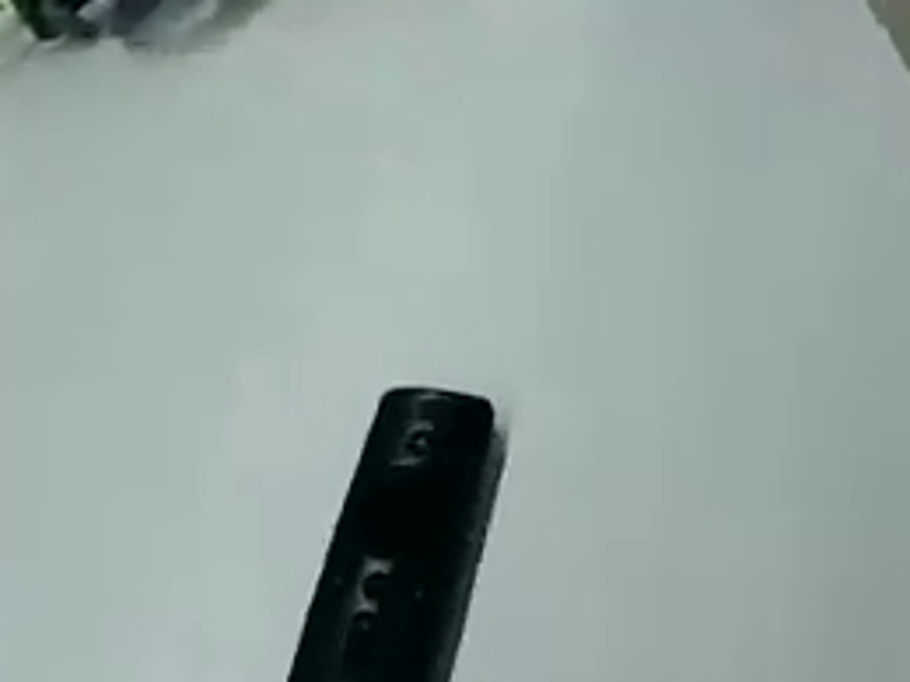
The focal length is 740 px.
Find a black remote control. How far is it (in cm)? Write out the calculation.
Location: (376, 641)
Edges: (305, 620), (453, 662)
Size in pixels = √((453 - 305)² + (662 - 620)²) = 154 px
Actual size ≈ 4.2 cm
Depth = focal length · actual size / size in pixels = 740 · 4.2 / 154 = 20.2 cm
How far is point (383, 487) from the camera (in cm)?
21.4
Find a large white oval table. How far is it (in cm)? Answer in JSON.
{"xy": [715, 257], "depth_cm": 27.0}
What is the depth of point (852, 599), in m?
0.197
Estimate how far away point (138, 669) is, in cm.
20.4
